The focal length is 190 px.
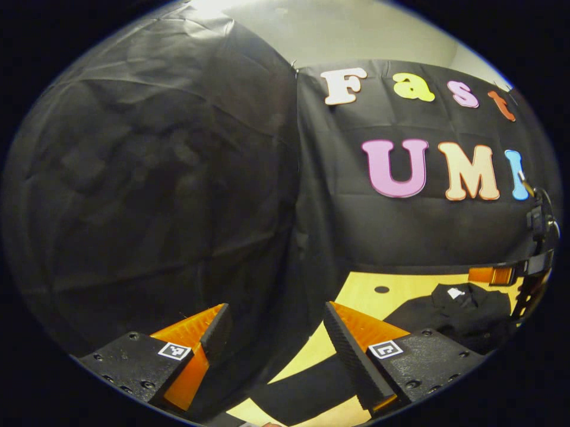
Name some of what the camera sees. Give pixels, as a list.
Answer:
- black garment [468, 317]

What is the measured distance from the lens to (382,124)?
71.7 cm

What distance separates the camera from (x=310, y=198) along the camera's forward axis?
90.1cm

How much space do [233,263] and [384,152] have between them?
0.800 metres

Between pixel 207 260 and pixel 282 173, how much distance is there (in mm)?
488

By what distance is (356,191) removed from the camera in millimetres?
821

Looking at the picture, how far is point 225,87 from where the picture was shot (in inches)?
14.71

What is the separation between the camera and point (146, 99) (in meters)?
0.186

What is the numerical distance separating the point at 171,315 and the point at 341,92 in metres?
1.217

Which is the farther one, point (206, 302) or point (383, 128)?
point (383, 128)

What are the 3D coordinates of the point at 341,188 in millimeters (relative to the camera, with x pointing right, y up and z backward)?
(266, 135, -854)

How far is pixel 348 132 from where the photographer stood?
0.808 metres

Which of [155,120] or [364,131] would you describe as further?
[364,131]

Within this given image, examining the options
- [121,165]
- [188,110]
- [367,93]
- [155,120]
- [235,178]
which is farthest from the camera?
[367,93]

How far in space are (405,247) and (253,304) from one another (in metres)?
0.697

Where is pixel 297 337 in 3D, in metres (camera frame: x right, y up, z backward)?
(0.066, -0.679, -0.720)

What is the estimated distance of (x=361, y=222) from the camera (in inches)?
32.31

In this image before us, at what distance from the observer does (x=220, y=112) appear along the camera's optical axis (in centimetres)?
37.0
